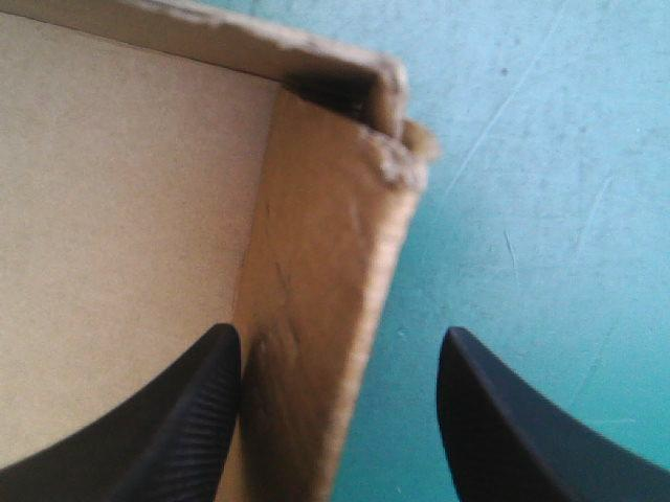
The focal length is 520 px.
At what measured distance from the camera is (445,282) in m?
0.17

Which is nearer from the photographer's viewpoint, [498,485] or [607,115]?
[498,485]

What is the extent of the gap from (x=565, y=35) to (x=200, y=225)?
125 millimetres

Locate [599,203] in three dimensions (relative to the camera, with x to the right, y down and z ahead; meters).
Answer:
(0.084, -0.007, 0.165)

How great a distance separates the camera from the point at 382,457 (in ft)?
0.62

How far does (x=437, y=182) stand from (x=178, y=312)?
95mm

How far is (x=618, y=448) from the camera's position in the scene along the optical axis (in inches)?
2.92

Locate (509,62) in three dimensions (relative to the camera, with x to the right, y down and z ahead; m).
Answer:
(0.052, -0.049, 0.156)

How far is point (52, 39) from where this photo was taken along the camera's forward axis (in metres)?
0.15

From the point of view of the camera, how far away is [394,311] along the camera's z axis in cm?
17.5

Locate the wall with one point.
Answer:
[314, 282]

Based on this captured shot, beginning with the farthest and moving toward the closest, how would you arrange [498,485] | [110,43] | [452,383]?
1. [110,43]
2. [452,383]
3. [498,485]

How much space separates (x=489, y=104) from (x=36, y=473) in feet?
0.47

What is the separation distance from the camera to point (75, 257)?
0.17 meters

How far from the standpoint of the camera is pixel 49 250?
16.8 centimetres

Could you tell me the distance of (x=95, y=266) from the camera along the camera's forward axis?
16.9 cm

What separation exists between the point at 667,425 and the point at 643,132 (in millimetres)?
105

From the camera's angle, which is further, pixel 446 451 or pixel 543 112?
pixel 543 112
